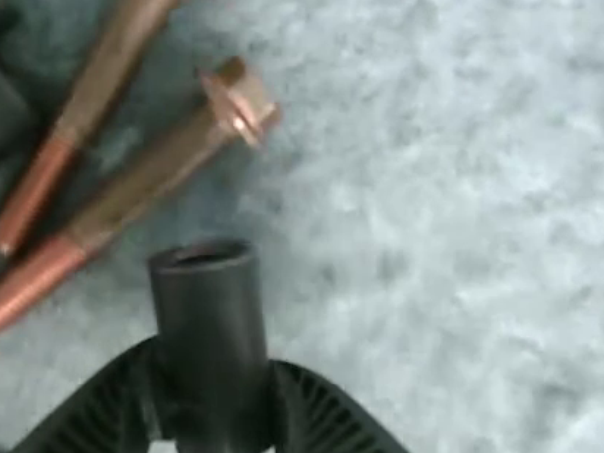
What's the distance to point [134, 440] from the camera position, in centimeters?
Depth: 9.7 cm.

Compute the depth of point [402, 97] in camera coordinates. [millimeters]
Close to 139 mm.

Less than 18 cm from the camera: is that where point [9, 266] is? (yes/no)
Yes.

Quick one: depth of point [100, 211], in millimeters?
Somewhere near 124 mm.

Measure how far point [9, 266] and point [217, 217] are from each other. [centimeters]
The distance is about 4.3 cm.

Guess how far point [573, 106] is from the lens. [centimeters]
Approximately 14.3 cm.

